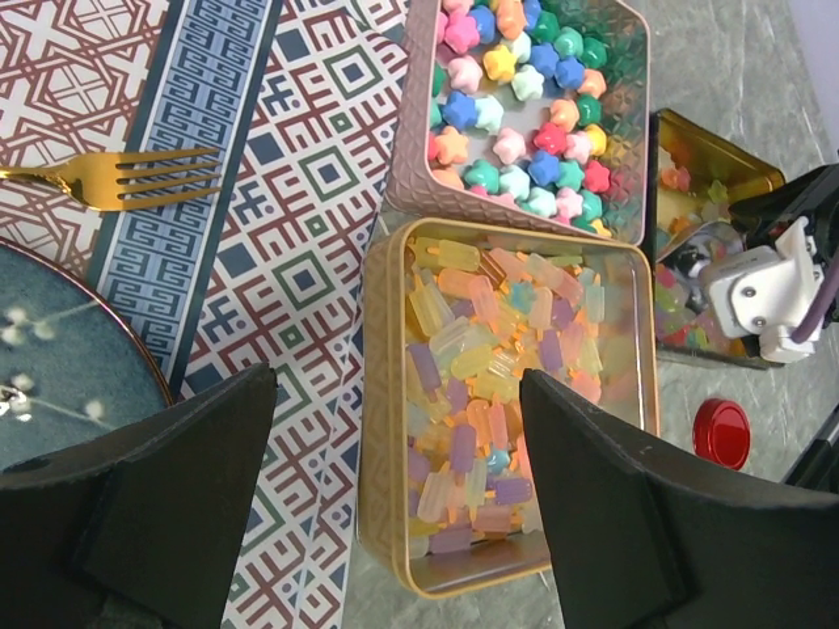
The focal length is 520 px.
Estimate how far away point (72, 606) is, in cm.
6.8
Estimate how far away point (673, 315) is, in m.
0.36
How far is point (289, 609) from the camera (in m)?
0.25
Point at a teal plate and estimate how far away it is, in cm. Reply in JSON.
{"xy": [80, 379], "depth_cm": 20.8}
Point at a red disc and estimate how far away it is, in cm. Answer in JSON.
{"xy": [721, 425], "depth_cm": 43.0}
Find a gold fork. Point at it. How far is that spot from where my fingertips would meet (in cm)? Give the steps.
Where the fingertips would meet: at (397, 378), depth ~ 14.9 cm
Gold fork: at (100, 180), depth ~ 22.8 cm
Ahead = object depth - fingertip depth = 22.8 - 14.9 = 7.9 cm
Right of the fingertips ~ -13.7 cm
Down from the fingertips ~ -7.9 cm
Distance = sqrt(ahead**2 + right**2 + down**2) = sqrt(7.9**2 + (-13.7)**2 + (-7.9)**2) = 17.7 cm
